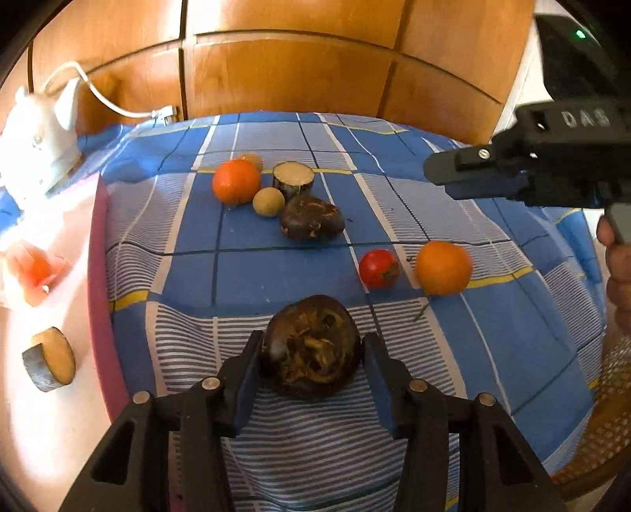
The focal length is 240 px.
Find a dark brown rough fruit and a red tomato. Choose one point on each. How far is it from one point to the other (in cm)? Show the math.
Dark brown rough fruit: at (312, 344), depth ≈ 10.3 cm
Red tomato: at (378, 265), depth ≈ 14.0 cm
Gap across the image ≈ 5.3 cm
Depth gap = 14.0 - 10.3 = 3.7 cm
Distance = √(gap across the image² + depth gap²) = √(5.3² + 3.7²) = 6.5 cm
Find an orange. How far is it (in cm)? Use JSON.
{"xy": [443, 264], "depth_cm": 13.7}
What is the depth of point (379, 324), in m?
0.139
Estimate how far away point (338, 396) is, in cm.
11.0
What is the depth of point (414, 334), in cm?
13.7
